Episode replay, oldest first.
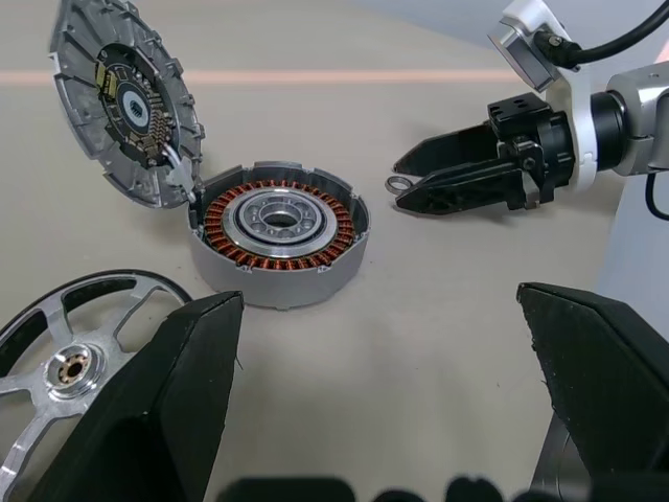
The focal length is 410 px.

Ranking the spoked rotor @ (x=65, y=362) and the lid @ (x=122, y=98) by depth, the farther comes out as the lid.
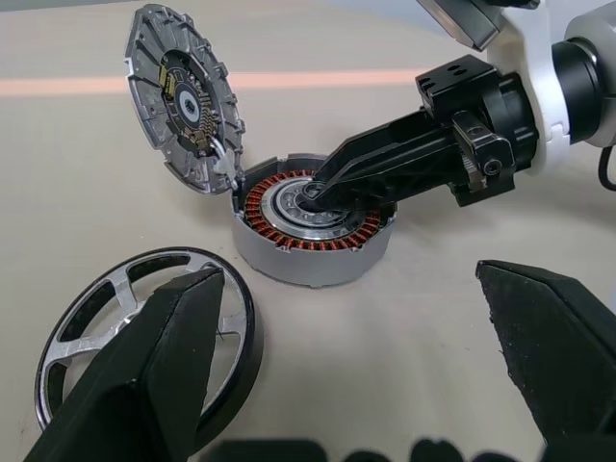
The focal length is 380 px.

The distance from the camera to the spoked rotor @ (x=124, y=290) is 16 cm.
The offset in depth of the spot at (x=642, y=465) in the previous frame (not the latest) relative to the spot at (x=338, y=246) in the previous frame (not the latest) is -13 cm.
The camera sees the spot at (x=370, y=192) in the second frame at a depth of 18 cm.
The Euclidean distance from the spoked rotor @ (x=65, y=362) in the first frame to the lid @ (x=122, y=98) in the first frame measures 10 cm.
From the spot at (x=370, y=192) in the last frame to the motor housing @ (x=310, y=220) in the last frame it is 3 cm.
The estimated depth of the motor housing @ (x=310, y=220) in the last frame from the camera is 19 cm.
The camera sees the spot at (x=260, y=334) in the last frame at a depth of 16 cm.
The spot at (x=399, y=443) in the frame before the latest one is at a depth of 15 cm.
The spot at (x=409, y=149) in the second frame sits 17 cm from the camera.
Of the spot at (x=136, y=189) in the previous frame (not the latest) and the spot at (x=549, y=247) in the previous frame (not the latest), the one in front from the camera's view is the spot at (x=136, y=189) in the previous frame (not the latest).
